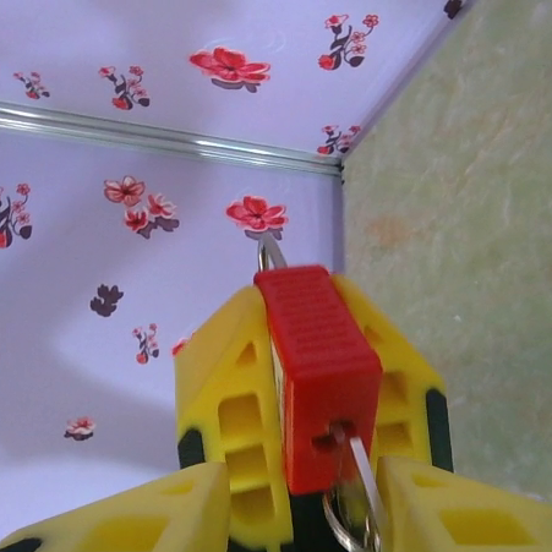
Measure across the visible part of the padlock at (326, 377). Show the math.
Actual span: about 4.6 cm
Endpoints: (309, 266), (337, 445)
Span in pixels = sqrt((337 - 309)^2 + (445 - 266)^2) = 181 px
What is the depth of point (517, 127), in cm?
44.7
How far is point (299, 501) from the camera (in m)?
0.124
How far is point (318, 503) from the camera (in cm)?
12.7
